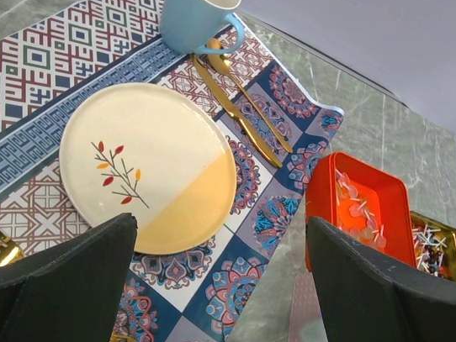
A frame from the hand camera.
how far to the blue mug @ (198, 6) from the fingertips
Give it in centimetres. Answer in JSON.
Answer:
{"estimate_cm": 32.7}
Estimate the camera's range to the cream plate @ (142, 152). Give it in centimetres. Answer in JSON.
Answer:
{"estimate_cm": 37.9}
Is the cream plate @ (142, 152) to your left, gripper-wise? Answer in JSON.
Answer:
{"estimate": true}
